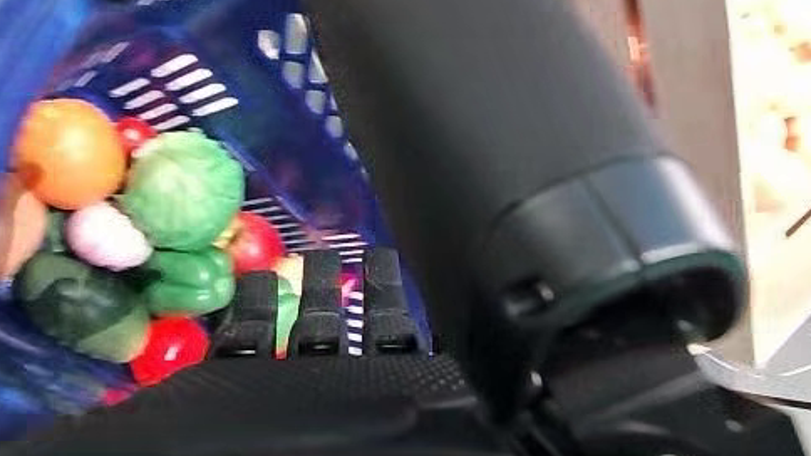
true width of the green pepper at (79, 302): 6.1cm.
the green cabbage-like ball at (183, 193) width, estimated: 8.9cm.
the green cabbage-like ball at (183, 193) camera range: 40.0cm.
